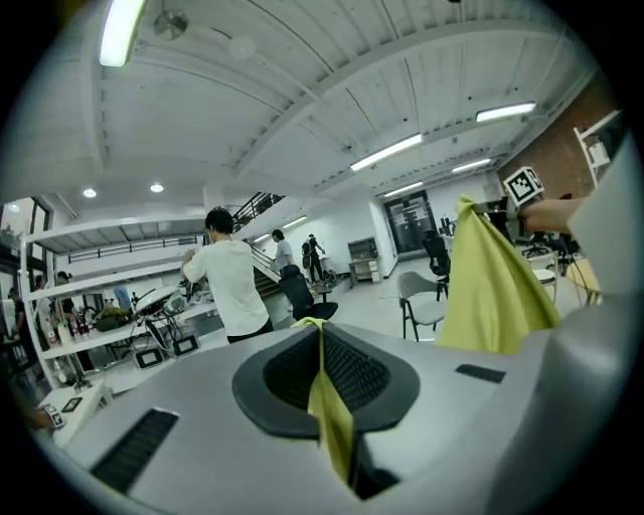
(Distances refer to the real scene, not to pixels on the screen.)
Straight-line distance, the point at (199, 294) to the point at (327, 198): 3.724 metres.
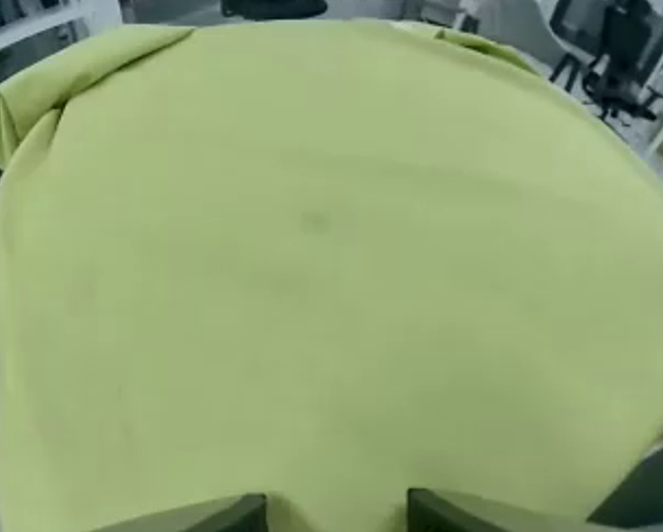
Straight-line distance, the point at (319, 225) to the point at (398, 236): 0.044 metres.
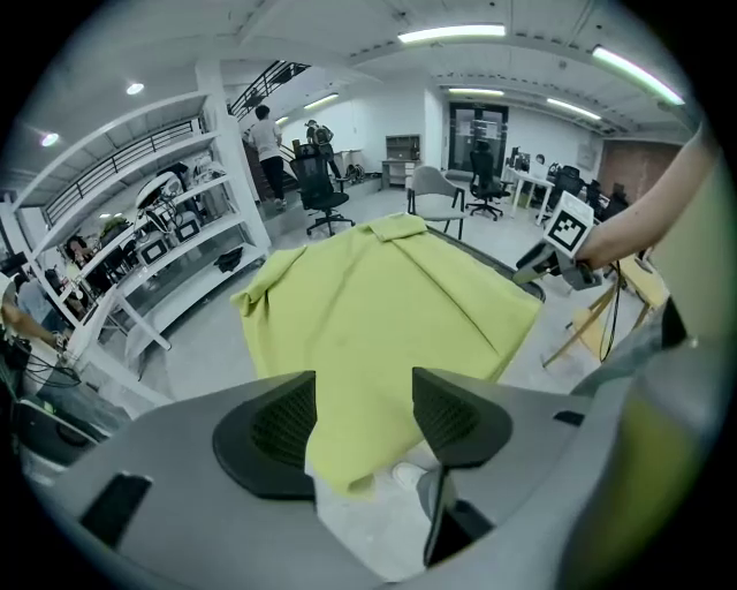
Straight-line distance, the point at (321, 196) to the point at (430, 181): 1.424 metres.
